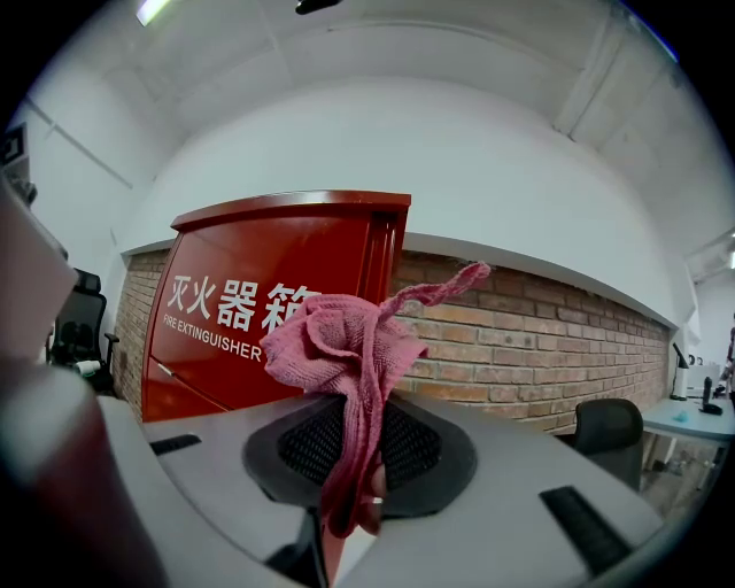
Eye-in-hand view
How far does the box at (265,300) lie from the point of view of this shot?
13 cm
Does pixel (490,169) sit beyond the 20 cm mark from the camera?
Yes
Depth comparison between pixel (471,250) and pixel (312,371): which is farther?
Pixel (471,250)
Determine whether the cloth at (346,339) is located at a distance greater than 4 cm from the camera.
Yes
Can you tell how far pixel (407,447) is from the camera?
7 cm
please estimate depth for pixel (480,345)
48 cm
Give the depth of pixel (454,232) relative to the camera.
41 cm
